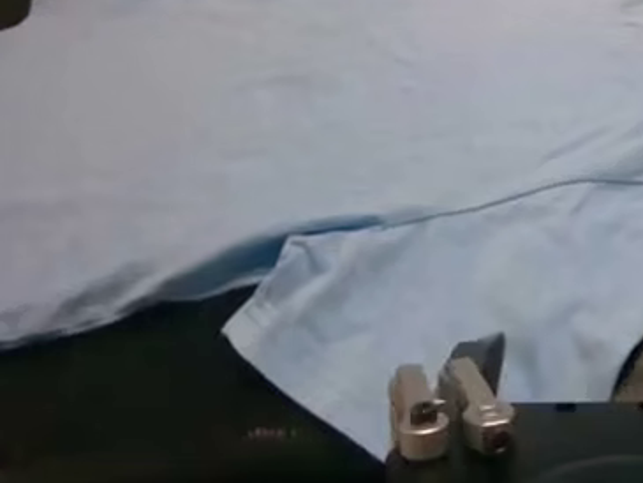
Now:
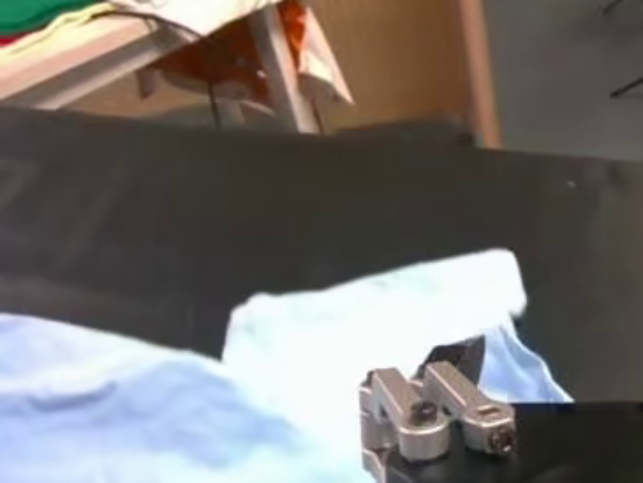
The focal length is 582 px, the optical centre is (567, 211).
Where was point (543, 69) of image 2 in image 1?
out of view
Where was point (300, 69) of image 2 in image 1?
out of view
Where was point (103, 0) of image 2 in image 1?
out of view
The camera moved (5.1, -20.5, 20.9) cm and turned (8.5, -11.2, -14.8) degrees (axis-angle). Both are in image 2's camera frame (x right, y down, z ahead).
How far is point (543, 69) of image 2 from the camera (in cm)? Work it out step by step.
Same point in image 1: out of view, so can't triangulate
Depth ≈ 262.9 cm
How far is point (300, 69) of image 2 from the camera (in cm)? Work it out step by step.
Same point in image 1: out of view, so can't triangulate
Depth ≈ 112.9 cm
